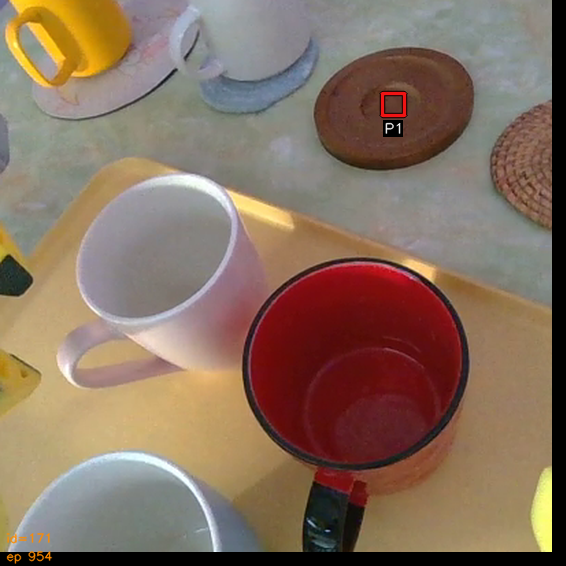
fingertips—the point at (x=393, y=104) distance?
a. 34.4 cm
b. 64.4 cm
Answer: a.
